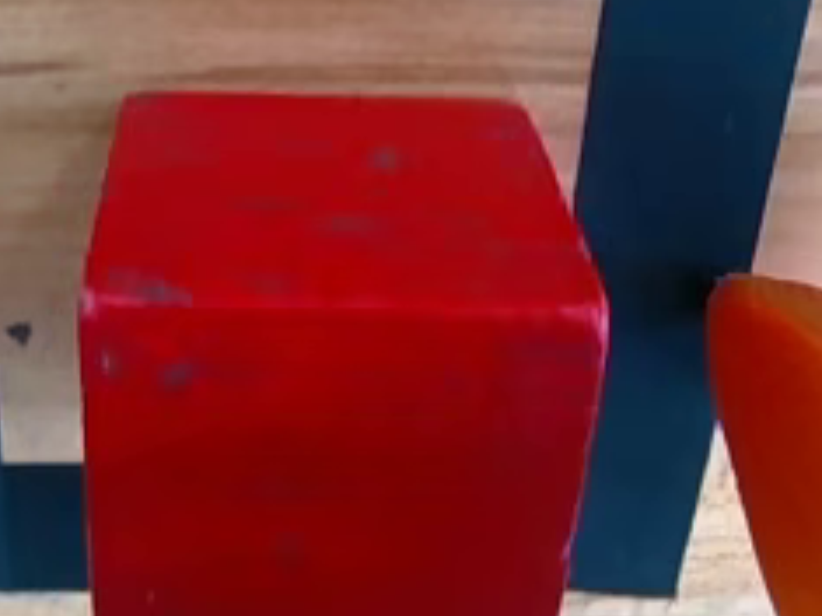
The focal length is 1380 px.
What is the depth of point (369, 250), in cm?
10.7
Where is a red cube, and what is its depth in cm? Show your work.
Pixel: (341, 288)
Edge pixels: (87, 384), (597, 395)
Apparent size = √((597 - 87)² + (395 - 384)²) = 510 px
Actual size ≈ 3.8 cm
Distance from the camera = focal length · actual size / apparent size = 1380 · 3.8 / 510 = 10.3 cm
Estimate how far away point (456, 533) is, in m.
0.110
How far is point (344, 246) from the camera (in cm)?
10.7
